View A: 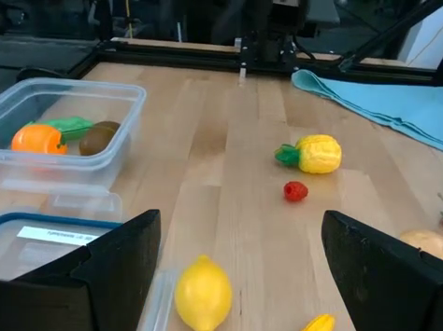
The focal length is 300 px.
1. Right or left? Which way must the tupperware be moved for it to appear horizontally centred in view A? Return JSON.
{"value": "right"}
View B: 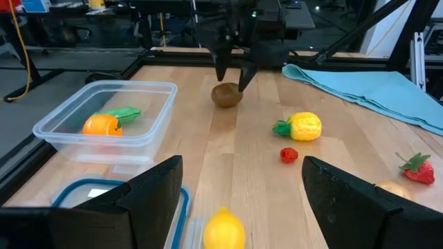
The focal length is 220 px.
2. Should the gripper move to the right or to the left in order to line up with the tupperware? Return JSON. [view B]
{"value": "left"}
